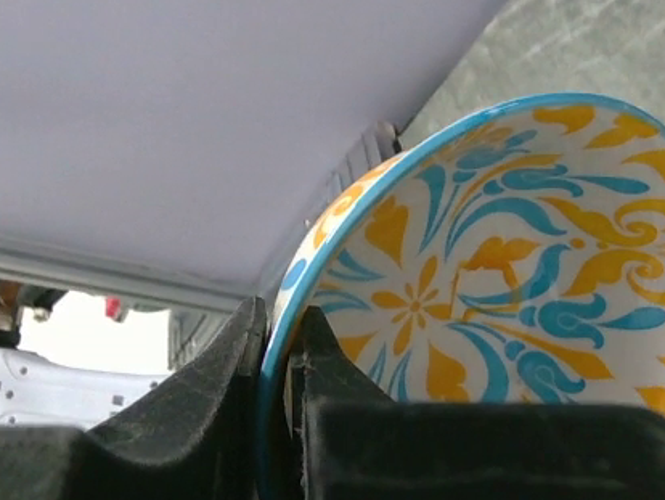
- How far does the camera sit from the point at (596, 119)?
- ~14.4 centimetres
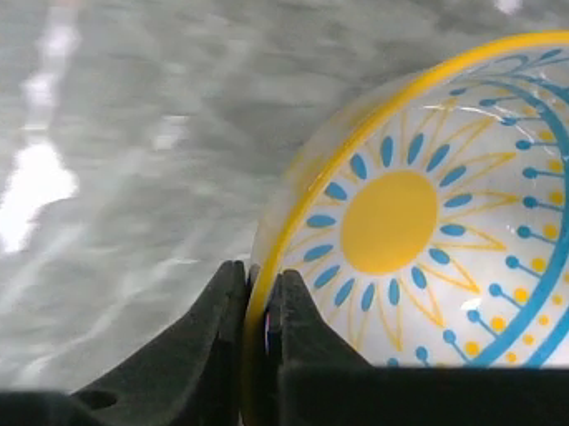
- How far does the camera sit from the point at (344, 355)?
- ~9.5 centimetres
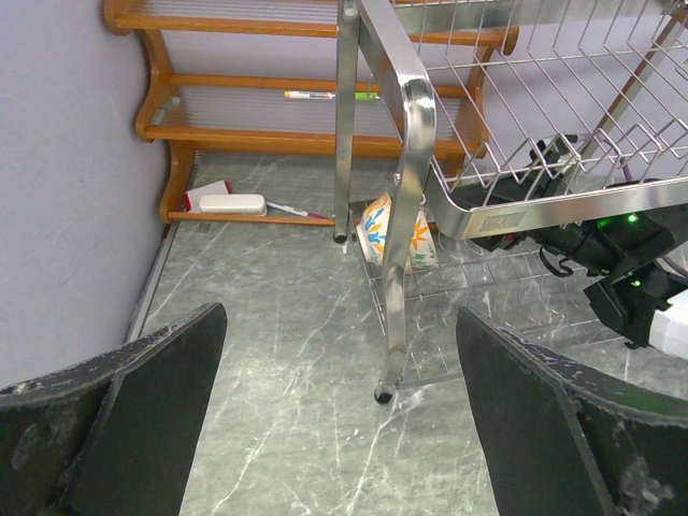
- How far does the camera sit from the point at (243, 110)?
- ~70.5 centimetres
